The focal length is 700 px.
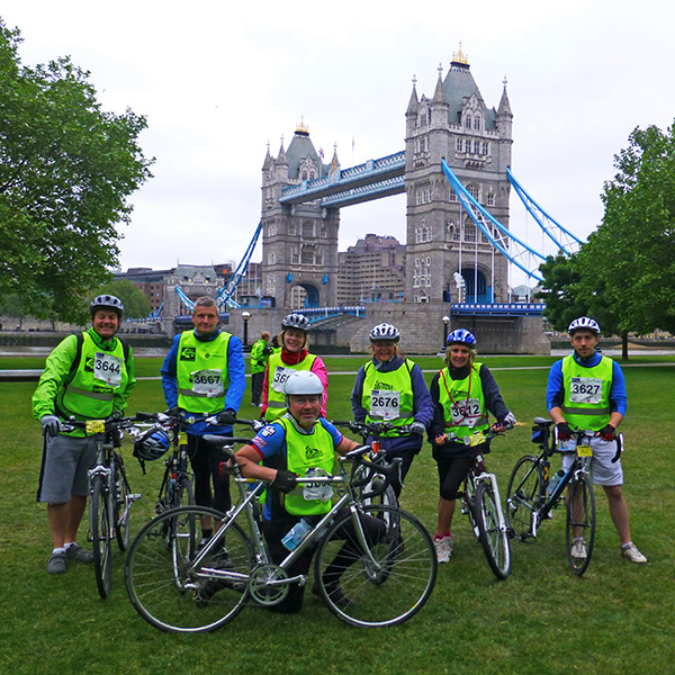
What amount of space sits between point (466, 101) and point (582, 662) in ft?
249

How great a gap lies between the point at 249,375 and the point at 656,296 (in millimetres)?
17227

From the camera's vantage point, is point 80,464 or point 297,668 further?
point 80,464

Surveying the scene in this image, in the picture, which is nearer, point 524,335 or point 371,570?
point 371,570

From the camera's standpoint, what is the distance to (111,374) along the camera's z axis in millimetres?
6070

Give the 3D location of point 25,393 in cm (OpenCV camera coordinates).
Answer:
(-880, 157, 1964)

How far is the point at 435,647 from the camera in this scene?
4586 millimetres

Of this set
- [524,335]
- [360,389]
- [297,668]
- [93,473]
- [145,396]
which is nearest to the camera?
[297,668]

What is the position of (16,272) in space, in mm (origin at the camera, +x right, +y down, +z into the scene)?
(-10967, -2209, 23781)

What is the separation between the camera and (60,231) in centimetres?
2536

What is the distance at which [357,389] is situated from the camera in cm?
650

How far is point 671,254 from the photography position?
30391 millimetres

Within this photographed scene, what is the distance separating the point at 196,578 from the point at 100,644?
72cm

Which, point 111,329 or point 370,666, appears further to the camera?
point 111,329

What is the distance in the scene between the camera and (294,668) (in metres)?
4.30

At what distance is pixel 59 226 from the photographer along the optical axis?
25.6 meters

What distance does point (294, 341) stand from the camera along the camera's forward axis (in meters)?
6.91

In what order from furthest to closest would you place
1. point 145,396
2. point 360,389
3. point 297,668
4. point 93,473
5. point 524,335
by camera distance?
point 524,335, point 145,396, point 360,389, point 93,473, point 297,668

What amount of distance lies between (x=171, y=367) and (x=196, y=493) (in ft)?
3.80

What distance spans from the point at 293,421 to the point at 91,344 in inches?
83.3

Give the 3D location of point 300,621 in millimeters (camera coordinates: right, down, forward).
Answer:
(-259, 2015, 4941)

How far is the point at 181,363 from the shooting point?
626 cm

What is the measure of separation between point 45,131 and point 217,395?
22160 mm
